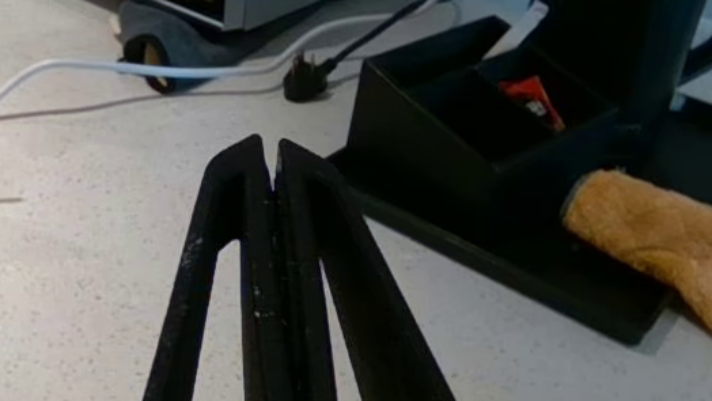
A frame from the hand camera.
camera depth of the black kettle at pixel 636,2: 26.4 in
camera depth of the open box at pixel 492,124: 25.4 in
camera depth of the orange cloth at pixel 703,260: 22.8 in
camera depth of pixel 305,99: 29.4 in
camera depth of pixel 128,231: 22.1 in
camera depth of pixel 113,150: 25.1 in
